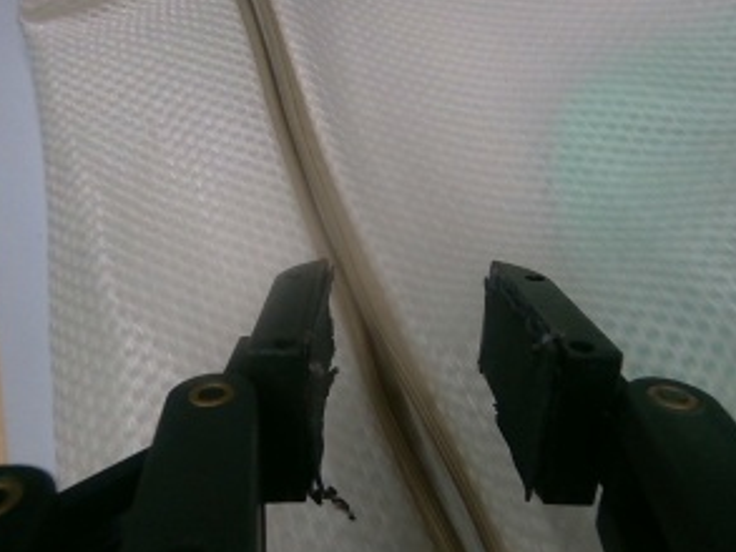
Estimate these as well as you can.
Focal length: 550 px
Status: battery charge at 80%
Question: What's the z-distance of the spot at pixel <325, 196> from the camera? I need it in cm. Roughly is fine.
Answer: 15

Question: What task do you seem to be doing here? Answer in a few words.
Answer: Handling a mesh fabric item

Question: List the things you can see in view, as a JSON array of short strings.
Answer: ["black gripper fingers", "white textured mesh material", "long beige strip", "pale green patch"]

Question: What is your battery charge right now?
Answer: My battery charge is at 80%.

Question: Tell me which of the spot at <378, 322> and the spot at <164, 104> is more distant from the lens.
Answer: spot at <164, 104>

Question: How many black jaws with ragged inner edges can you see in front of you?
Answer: There are two of them.

